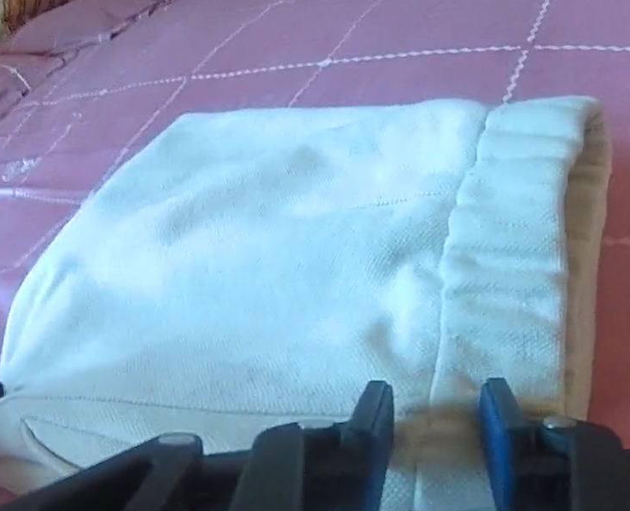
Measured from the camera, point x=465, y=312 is 17 cm away.
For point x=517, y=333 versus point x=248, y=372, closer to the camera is point x=517, y=333.
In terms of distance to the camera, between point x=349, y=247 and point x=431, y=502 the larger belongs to point x=349, y=247.
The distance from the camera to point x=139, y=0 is 95 cm.
